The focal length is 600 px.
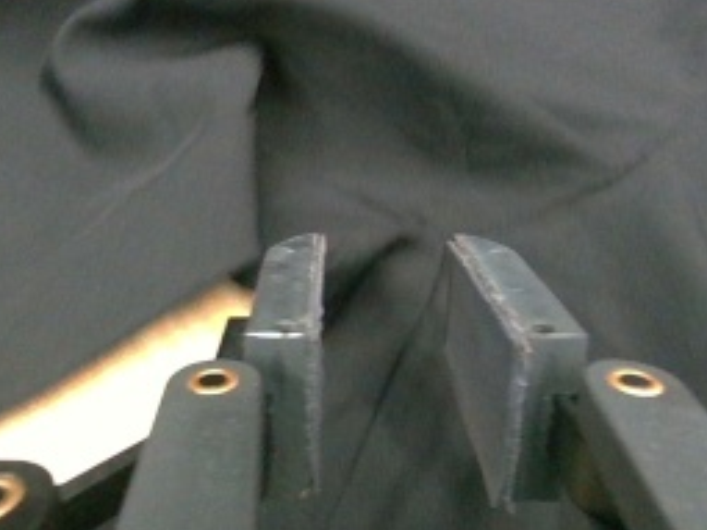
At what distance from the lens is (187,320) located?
0.14 m

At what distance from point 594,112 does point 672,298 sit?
0.06 m

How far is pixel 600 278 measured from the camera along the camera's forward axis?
159mm

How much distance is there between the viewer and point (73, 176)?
16.9cm

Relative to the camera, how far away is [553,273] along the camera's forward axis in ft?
0.52

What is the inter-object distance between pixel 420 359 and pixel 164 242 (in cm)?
7.1

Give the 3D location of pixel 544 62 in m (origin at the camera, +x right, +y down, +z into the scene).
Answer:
(0.058, -0.062, 0.184)

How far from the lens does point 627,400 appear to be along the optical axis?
0.07 meters

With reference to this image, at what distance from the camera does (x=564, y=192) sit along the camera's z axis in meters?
0.17

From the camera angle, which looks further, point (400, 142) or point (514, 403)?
point (400, 142)

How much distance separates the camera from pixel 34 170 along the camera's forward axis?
0.17 meters

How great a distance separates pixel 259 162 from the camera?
171 mm

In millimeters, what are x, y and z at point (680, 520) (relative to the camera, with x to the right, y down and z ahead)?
(28, 22, 52)

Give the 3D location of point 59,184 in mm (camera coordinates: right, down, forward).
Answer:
(-83, -23, 167)

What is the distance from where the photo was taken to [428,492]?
0.439ft

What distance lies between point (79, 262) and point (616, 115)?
0.512 feet

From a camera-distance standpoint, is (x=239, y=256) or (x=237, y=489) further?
(x=239, y=256)

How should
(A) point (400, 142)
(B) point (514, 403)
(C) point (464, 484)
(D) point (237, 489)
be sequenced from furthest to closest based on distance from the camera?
(A) point (400, 142) > (C) point (464, 484) > (B) point (514, 403) > (D) point (237, 489)

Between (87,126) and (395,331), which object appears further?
(87,126)

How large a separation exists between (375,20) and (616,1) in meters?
0.08

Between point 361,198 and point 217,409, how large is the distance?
107mm

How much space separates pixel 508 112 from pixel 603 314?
0.208 feet

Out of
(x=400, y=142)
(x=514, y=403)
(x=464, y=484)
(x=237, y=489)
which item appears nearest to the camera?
(x=237, y=489)
